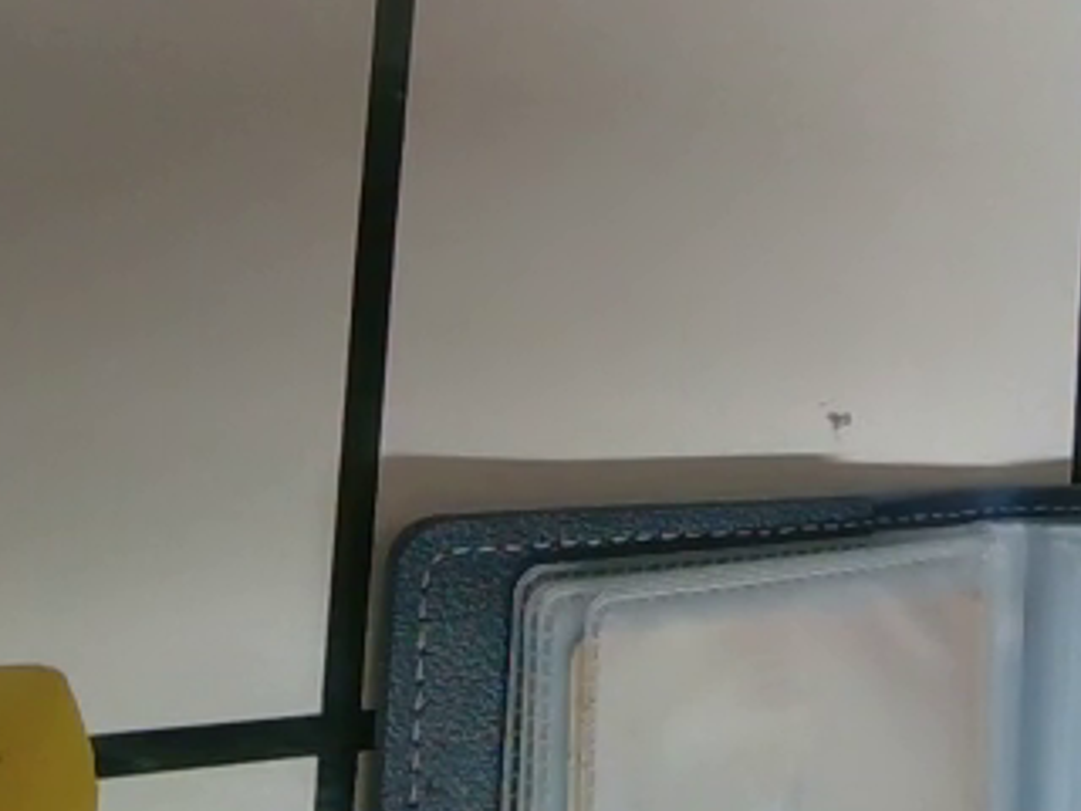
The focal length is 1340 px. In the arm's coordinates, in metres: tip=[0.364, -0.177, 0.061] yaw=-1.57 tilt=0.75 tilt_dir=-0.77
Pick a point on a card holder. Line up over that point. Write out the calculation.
Card holder: at (900, 765)
Where the gripper would land: (496, 618)
Gap right in the picture ~ 0.048 m
Gap up in the picture ~ -0.022 m
Picture right, in the arm's axes = (cos(yaw), sin(yaw)) = (cos(-1.57), sin(-1.57)) = (0.001, -1.000)
Picture up, in the arm's axes = (-sin(yaw), cos(yaw)) = (1.000, 0.001)
Move = gap right * picture right + gap up * picture up = 0.048 * (0.001, -1.000) + (-0.022) * (1.000, 0.001) = (-0.022, -0.048) m
New position = tip + move = (0.364, -0.177) + (-0.022, -0.048) = (0.342, -0.225) m
Distance to move = sqrt((-0.022)**2 + (-0.048)**2) = 0.053 m
Lined up before the move (within 0.02 m)? 0.053 >= 0.02, so no
